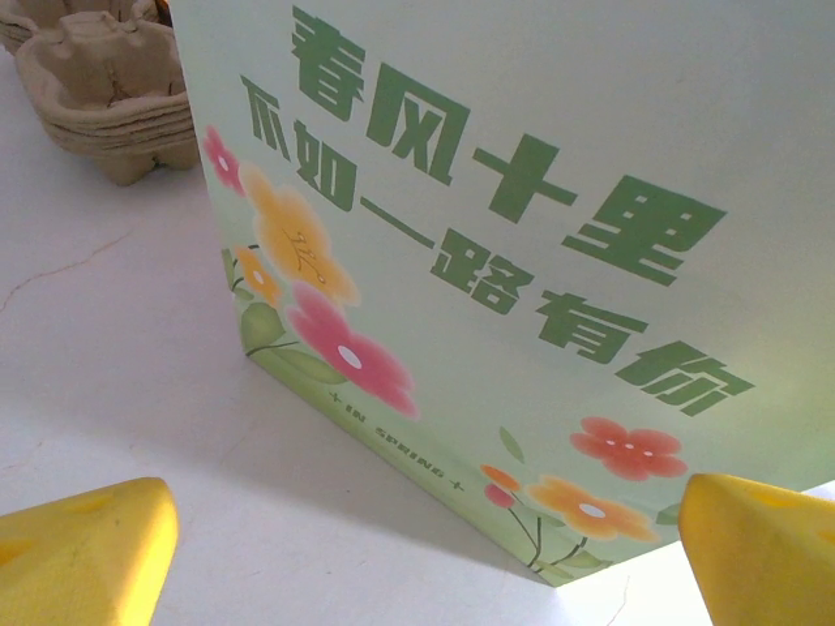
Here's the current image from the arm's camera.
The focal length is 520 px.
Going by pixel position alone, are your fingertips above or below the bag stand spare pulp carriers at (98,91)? Below
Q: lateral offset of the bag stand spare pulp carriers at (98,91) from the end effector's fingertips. Left: 227 mm
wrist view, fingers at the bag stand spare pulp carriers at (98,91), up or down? Up
